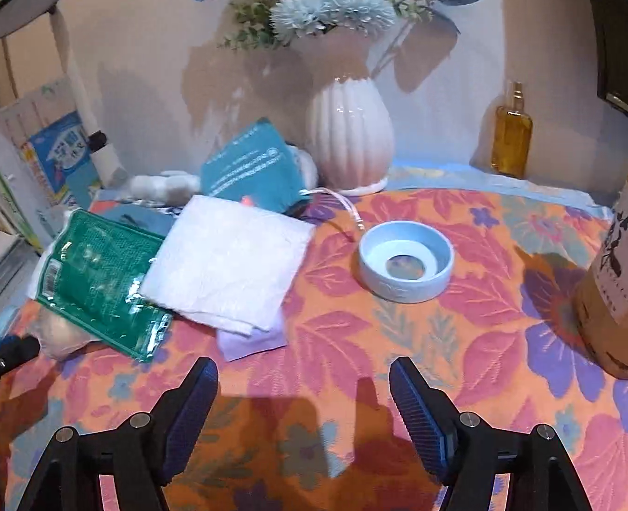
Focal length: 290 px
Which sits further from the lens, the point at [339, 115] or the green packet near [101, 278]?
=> the point at [339, 115]
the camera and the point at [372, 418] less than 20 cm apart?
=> yes
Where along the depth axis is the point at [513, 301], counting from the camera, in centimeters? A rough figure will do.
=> 16 cm
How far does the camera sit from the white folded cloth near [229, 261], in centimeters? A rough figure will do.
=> 19 cm
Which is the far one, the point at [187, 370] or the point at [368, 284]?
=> the point at [368, 284]
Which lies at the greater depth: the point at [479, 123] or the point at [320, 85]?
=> the point at [479, 123]
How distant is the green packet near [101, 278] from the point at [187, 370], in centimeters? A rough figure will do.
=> 10 cm
